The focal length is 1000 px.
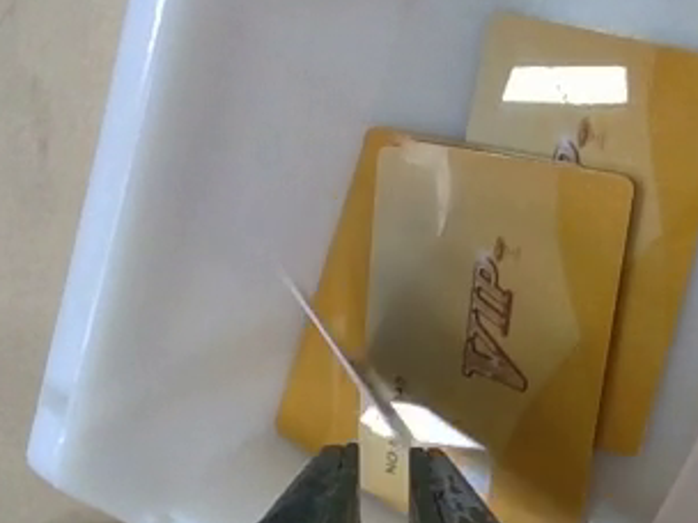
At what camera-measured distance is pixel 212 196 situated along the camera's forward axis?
0.20m

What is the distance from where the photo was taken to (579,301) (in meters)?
0.20

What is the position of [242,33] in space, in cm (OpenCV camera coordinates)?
(-1.9, -4.0, 17.8)

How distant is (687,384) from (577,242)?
1.44 inches

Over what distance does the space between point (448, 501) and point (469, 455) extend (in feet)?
0.38

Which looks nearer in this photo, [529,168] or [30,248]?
[529,168]

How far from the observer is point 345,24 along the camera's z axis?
203 mm

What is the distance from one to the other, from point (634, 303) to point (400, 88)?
6.9 cm

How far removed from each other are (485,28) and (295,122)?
45mm

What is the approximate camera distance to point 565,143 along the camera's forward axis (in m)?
0.20

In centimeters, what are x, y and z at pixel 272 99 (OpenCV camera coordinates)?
(-1.5, -3.1, 19.6)

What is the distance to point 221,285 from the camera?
21.4 cm

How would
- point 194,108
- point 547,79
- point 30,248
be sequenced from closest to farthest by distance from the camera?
point 194,108
point 547,79
point 30,248

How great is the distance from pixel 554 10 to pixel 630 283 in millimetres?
57

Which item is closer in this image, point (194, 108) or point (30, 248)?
point (194, 108)

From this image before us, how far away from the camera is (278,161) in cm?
20.8

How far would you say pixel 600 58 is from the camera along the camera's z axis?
19.5cm

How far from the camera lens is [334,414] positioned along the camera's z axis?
24.2 centimetres

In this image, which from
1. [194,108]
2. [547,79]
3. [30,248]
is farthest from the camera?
[30,248]

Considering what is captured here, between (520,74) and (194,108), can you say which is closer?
(194,108)

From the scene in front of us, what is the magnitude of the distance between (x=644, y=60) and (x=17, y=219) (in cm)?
18.9

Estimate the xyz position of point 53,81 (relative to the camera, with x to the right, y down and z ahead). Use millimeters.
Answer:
(-81, -49, 279)

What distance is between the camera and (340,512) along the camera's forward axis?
0.355ft
